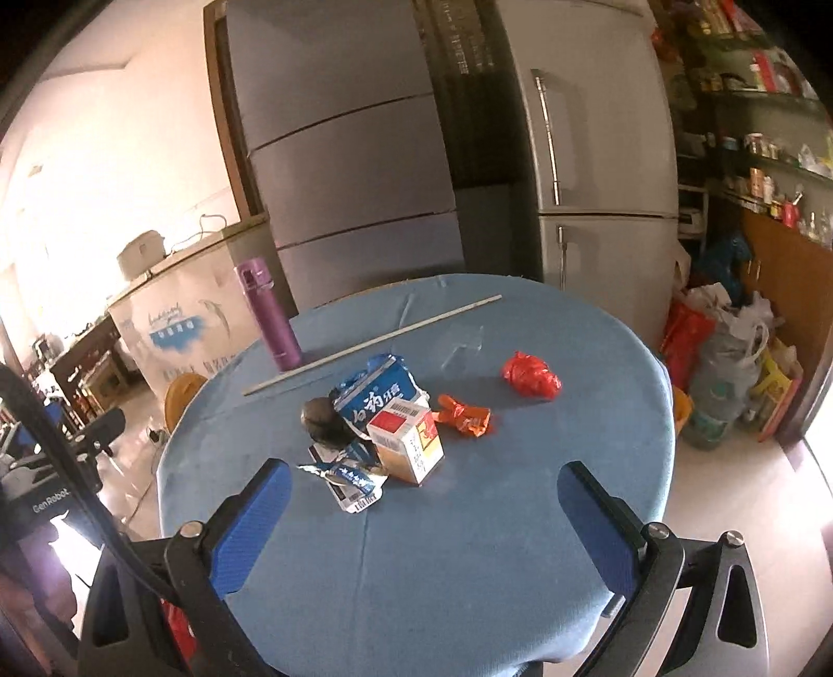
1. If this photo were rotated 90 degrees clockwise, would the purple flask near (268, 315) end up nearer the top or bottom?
top
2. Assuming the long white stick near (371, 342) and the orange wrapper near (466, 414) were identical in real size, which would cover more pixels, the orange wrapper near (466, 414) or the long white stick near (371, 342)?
the orange wrapper
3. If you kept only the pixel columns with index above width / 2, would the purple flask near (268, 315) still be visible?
no
